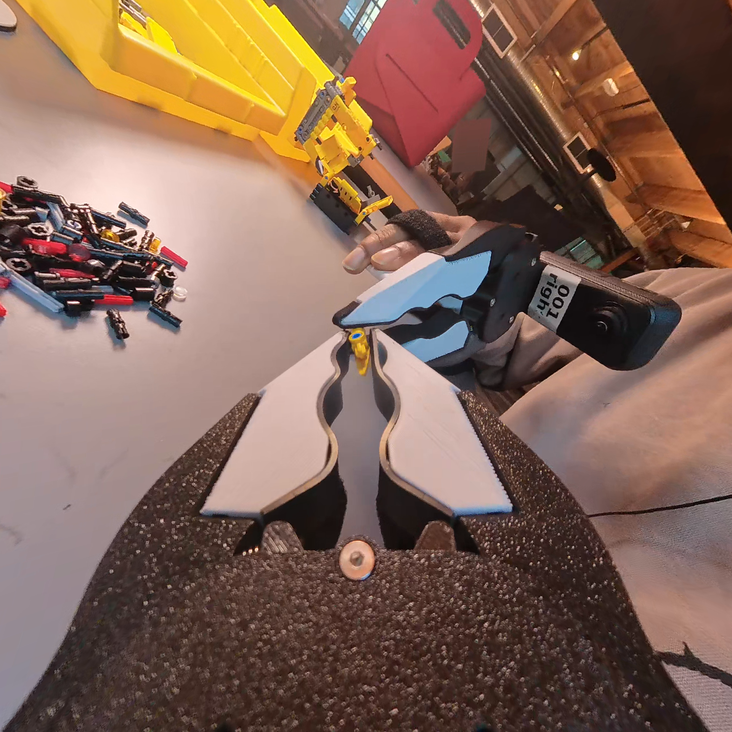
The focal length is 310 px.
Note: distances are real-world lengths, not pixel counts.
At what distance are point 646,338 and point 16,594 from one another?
27.2cm

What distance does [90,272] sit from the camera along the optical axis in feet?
0.500

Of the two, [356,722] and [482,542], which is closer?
[356,722]

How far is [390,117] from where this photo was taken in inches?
34.16

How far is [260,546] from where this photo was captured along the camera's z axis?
0.060m

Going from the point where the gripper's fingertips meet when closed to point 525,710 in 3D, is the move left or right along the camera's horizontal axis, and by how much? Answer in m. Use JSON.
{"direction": "right", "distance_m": 0.020}

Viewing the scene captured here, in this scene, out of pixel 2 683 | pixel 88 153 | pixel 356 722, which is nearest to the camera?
pixel 356 722

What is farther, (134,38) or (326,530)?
(134,38)

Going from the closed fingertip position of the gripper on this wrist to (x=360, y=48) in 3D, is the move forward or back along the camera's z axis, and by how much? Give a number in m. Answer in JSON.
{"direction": "forward", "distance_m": 0.663}

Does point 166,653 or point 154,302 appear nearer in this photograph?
point 166,653

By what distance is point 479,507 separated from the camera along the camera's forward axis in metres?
0.065

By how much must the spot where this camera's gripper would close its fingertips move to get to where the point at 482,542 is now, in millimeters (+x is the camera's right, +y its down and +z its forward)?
(22, 48, -94)

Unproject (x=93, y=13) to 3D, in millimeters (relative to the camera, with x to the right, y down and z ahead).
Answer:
(-185, -239, 209)

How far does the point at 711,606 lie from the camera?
148mm

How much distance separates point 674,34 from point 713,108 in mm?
711

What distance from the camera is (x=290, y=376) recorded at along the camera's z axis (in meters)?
0.104

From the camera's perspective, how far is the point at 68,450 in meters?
0.114

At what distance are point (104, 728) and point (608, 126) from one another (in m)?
7.396

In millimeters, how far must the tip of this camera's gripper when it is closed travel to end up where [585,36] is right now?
6670

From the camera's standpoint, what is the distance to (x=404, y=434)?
0.268ft

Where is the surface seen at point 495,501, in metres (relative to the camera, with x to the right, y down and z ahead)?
(0.028, 0.029, 0.066)

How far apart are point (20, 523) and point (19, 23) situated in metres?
0.356

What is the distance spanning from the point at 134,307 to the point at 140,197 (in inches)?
3.99

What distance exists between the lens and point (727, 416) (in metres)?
0.194

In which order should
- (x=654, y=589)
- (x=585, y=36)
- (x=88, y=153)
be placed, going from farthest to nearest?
(x=585, y=36)
(x=88, y=153)
(x=654, y=589)

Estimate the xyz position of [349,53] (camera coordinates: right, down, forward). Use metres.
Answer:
(-0.168, -3.169, 3.119)

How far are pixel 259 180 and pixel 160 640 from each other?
0.405 m
